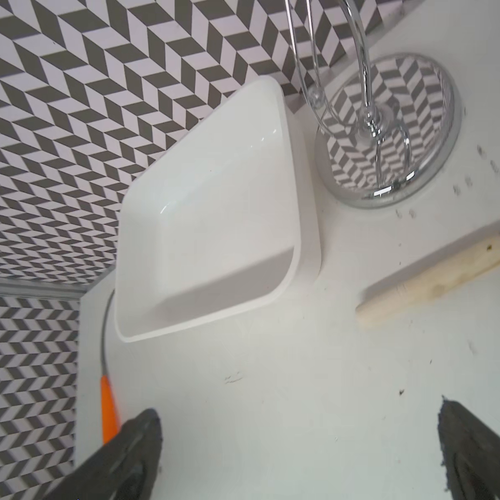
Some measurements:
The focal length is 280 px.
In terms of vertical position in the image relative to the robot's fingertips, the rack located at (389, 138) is further up.
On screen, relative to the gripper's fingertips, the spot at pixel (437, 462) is lower.
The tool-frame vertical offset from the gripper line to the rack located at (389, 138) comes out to 6.5 centimeters up.
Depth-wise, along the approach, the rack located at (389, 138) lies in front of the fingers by 22.3 centimeters.
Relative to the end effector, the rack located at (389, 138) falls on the right.
